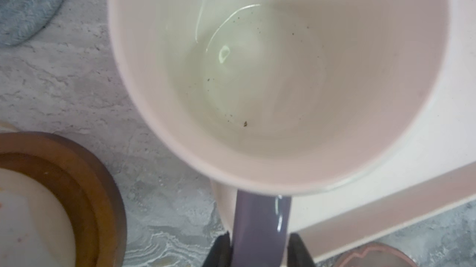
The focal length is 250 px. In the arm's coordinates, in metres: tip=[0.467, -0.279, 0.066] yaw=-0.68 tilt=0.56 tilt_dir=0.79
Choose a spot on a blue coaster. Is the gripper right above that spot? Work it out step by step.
Blue coaster: pixel (1, 20)
Where the gripper would land: (257, 249)
Gap right in the picture ≈ -0.139 m
Gap up in the picture ≈ 0.099 m
Picture right, in the arm's axes = (cos(yaw), sin(yaw)) = (cos(-0.68), sin(-0.68)) = (0.778, -0.629)
Picture up, in the arm's axes = (-sin(yaw), cos(yaw)) = (0.629, 0.778)
Move = gap right × picture right + gap up × picture up = -0.139 × (0.778, -0.629) + 0.099 × (0.629, 0.778) = (-0.046, 0.164) m
Goal = tip + move = (0.467, -0.279) + (-0.046, 0.164) = (0.421, -0.115) m
Distance to move = √((-0.046)² + 0.164²) = 0.170 m
Lined up (within 0.02 m)? 0.170 ≥ 0.02, so no
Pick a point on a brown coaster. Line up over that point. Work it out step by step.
Brown coaster: pixel (43, 156)
Where the gripper would land: (257, 249)
Gap right in the picture ≈ -0.109 m
Gap up in the picture ≈ 0.029 m
Picture right, in the arm's axes = (cos(yaw), sin(yaw)) = (cos(-0.68), sin(-0.68)) = (0.778, -0.629)
Picture up, in the arm's axes = (-sin(yaw), cos(yaw)) = (0.629, 0.778)
Move = gap right × picture right + gap up × picture up = -0.109 × (0.778, -0.629) + 0.029 × (0.629, 0.778) = (-0.067, 0.091) m
Goal = tip + move = (0.467, -0.279) + (-0.067, 0.091) = (0.400, -0.188) m
Distance to move = √((-0.067)² + 0.091²) = 0.113 m
Lined up before the move (within 0.02 m)? 0.113 ≥ 0.02, so no
